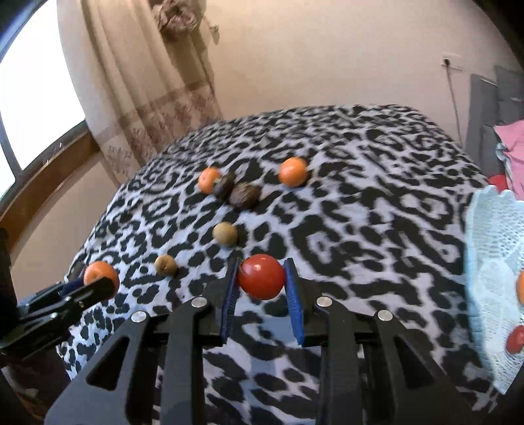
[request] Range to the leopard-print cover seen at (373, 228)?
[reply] 19 cm
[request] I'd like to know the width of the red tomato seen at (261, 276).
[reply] 3 cm
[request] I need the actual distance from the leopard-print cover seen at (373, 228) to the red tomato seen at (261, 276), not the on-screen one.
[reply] 14 cm
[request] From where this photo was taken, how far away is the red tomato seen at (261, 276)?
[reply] 11 cm
